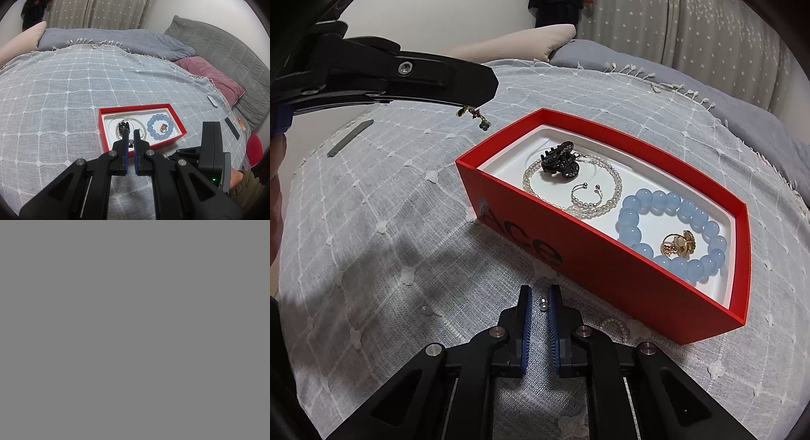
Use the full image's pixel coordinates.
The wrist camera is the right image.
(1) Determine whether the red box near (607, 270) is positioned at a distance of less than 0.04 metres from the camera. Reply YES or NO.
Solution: NO.
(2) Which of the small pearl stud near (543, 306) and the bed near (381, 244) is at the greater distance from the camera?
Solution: bed
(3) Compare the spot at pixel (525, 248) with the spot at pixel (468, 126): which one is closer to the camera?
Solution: spot at pixel (525, 248)
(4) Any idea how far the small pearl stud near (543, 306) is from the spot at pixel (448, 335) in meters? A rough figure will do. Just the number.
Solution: 0.06
